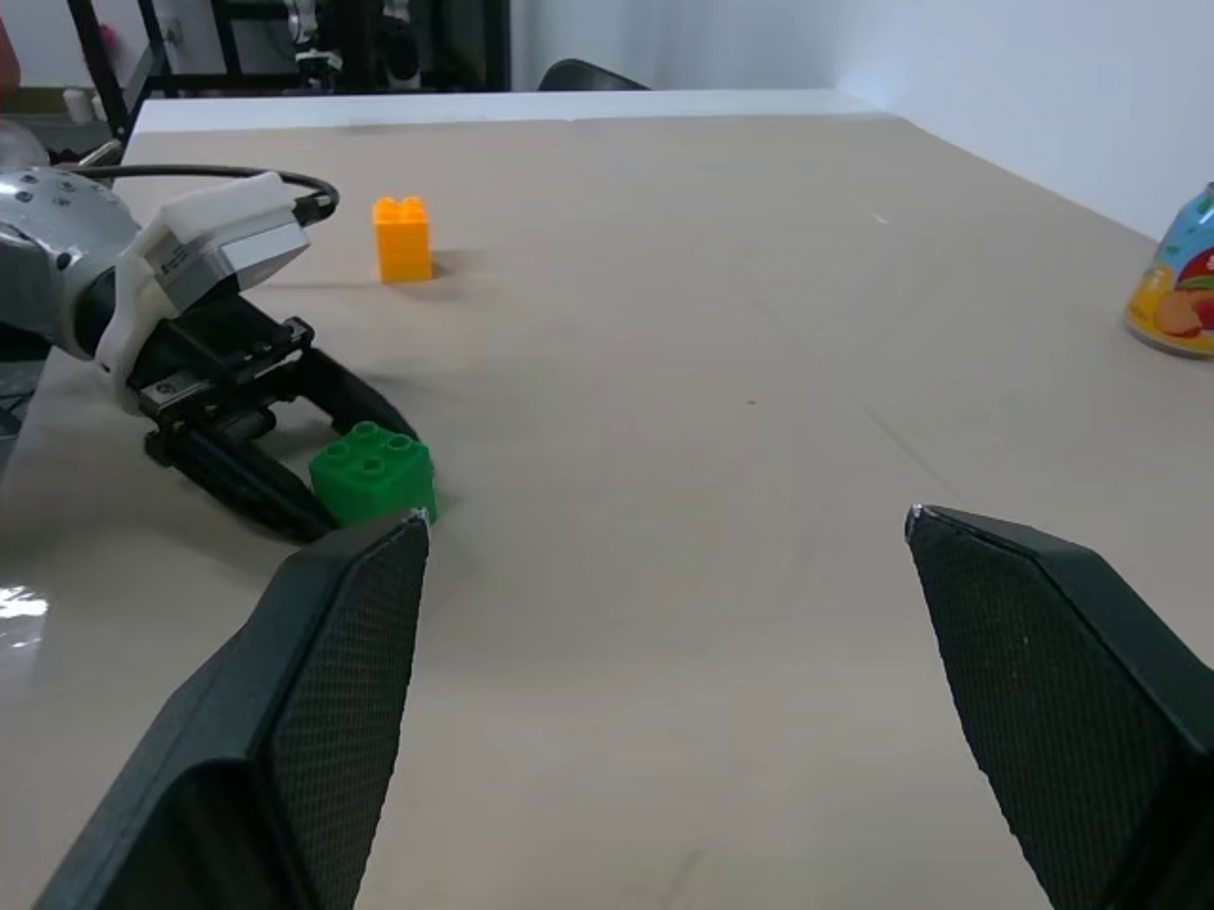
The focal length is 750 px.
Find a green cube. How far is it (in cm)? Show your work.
Pixel: (376, 473)
Edge pixels: (312, 475), (433, 470)
Apparent size = sqrt((433 - 312)^2 + (475 - 470)^2) = 121 px
True size ≈ 4.4 cm
Depth = focal length * true size / apparent size = 750 * 4.4 / 121 = 27.3 cm
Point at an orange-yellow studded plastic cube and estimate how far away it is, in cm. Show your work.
Pixel: (403, 226)
Edge pixels: (399, 202), (406, 279)
Apparent size = sqrt((406 - 399)^2 + (279 - 202)^2) = 77 px
True size ≈ 4.7 cm
Depth = focal length * true size / apparent size = 750 * 4.7 / 77 = 45.8 cm
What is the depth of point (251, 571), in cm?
27.7
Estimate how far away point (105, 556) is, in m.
0.28
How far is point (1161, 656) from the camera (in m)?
0.06
